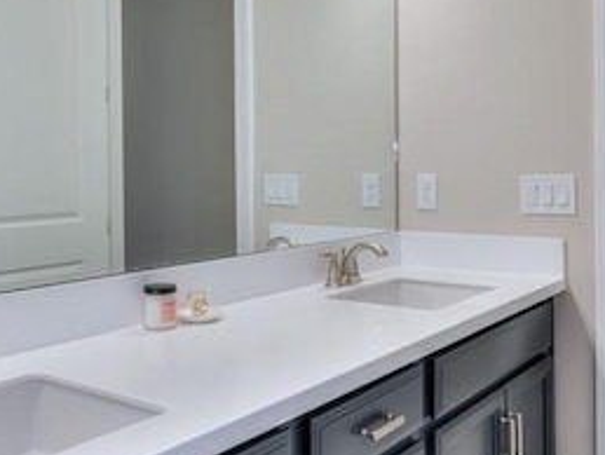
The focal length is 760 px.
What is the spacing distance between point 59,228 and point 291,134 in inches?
32.5

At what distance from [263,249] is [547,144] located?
0.86 meters

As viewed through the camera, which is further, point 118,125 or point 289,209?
point 289,209

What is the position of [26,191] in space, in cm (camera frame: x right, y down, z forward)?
(-52, -7, 143)

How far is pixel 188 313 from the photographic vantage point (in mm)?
1669

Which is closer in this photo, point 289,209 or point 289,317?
point 289,317

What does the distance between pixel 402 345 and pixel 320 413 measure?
0.82 ft

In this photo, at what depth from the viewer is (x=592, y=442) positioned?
215cm

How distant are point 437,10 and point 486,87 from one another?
0.30m

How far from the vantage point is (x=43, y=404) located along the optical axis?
124cm

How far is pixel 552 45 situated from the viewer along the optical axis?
2.12m

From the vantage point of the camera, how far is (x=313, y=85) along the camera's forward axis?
2208 millimetres

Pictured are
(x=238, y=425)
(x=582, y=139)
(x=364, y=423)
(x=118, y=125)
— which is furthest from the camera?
(x=582, y=139)

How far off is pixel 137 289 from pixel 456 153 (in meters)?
1.14

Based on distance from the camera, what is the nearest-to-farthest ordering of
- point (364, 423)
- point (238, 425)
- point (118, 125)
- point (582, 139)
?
point (238, 425), point (364, 423), point (118, 125), point (582, 139)

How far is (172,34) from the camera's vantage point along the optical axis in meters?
1.73

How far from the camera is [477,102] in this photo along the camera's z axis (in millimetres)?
2267

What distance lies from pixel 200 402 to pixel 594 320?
4.60 feet

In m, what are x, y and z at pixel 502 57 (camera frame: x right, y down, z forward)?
(0.59, -0.50, 2.21)

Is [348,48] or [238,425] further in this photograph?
[348,48]

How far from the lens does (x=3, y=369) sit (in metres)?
1.27

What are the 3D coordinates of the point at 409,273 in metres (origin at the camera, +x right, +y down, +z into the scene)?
(0.32, 0.13, 2.30)

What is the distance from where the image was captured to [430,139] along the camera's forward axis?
236 cm
